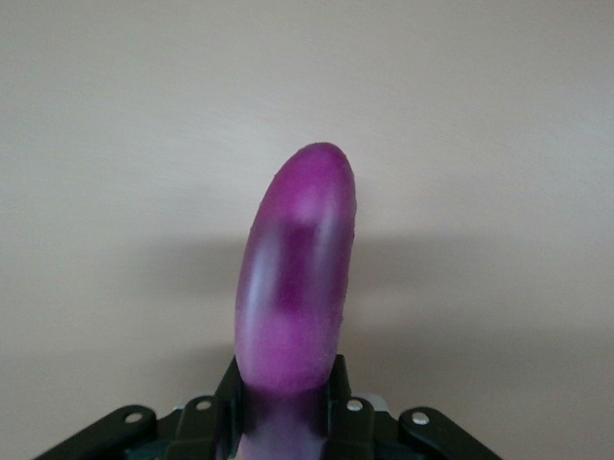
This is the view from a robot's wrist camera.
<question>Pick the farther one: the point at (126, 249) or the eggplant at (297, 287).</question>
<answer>point at (126, 249)</answer>
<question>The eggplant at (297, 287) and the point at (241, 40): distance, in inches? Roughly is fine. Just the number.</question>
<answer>6</answer>
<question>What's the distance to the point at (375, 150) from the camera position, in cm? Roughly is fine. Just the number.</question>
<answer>20</answer>
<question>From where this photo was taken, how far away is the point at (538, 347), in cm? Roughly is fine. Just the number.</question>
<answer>21</answer>
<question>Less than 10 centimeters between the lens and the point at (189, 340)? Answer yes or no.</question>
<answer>no</answer>
